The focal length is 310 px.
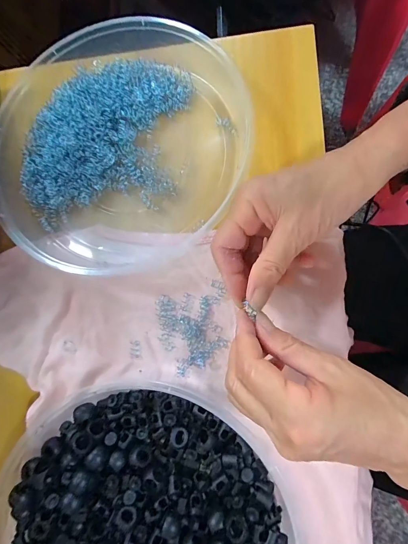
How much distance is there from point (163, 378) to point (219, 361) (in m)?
0.050

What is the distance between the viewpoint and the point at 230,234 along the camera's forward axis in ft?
0.681

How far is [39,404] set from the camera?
27.5cm

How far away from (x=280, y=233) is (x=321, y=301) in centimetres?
9.1

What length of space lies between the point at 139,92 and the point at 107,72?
41 millimetres

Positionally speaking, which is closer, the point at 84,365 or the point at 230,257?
the point at 230,257

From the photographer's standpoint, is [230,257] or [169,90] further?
[169,90]

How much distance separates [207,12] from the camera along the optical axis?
1.980 ft

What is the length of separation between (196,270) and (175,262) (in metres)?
0.020

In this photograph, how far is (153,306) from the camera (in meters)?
0.280

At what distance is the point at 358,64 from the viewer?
611 mm

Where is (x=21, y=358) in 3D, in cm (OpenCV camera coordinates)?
(-16.2, 7.6, 29.2)

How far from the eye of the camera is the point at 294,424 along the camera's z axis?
0.162m

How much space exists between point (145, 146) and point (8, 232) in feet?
0.461

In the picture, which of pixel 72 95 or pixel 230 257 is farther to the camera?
pixel 72 95

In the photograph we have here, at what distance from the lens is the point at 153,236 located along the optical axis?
0.935 feet

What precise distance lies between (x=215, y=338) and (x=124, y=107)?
0.751ft

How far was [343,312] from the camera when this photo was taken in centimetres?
25.0

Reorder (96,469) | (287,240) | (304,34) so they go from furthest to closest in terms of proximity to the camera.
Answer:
(304,34) > (96,469) > (287,240)

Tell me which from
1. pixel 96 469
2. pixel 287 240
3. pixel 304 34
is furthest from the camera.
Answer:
pixel 304 34

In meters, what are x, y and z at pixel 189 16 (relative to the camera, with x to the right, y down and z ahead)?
(-0.028, -0.531, 0.633)

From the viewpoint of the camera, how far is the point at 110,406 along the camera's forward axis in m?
0.264

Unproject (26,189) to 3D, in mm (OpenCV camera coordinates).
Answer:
(-165, -78, 301)
